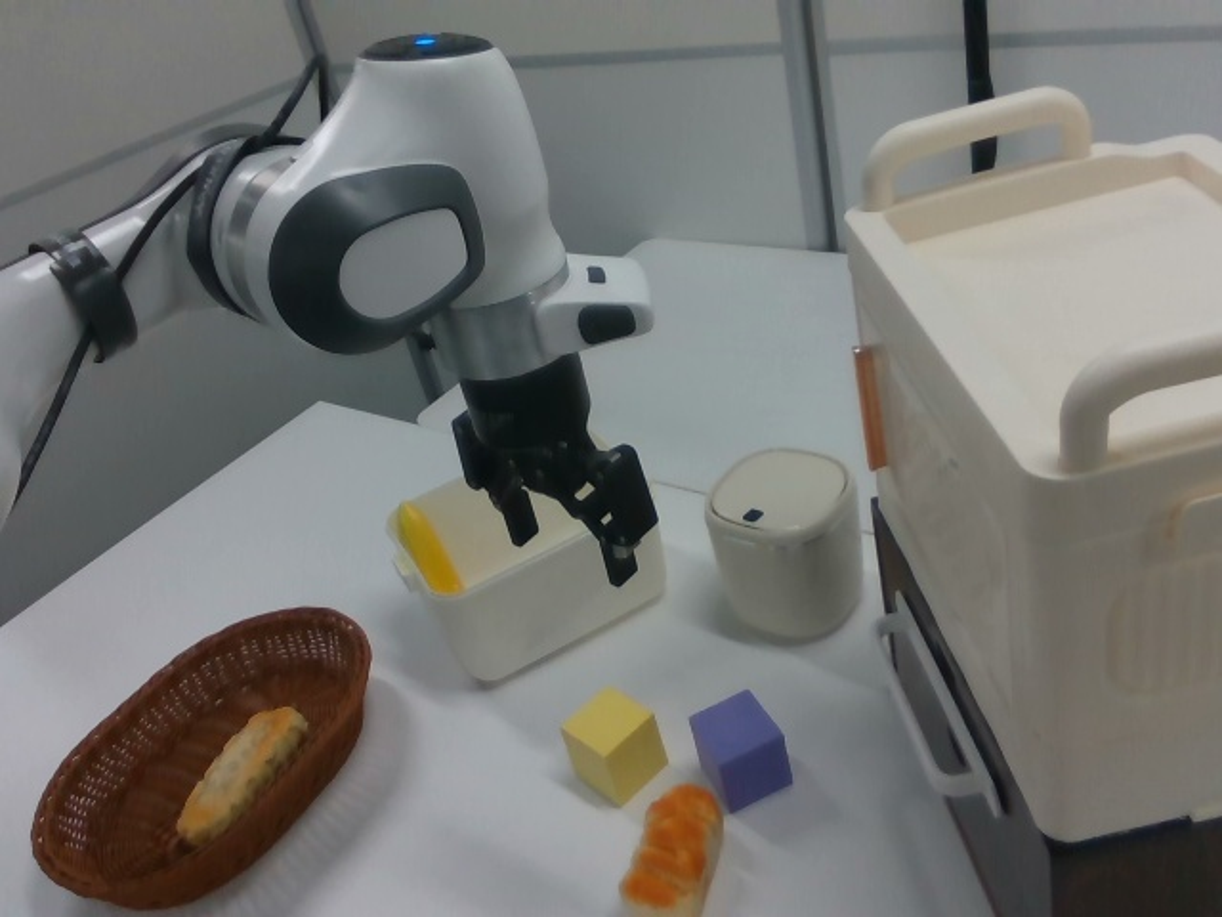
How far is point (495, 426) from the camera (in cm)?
68.7
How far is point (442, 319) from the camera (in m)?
0.645
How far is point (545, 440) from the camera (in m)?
0.689
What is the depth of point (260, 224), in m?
0.551
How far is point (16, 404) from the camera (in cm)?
52.9
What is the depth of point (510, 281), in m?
0.626
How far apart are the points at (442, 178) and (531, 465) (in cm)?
21.8
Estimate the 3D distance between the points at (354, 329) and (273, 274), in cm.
4.5
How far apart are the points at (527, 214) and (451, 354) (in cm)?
9.4
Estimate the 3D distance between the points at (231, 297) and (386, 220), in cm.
10.9
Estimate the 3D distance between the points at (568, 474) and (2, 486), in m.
0.320
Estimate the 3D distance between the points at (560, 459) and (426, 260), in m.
0.181
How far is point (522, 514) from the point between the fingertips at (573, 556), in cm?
4.8
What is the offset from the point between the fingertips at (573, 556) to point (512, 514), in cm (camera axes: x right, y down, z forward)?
-4.2, -2.8, 0.8
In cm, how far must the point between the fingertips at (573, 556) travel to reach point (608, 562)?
5.2
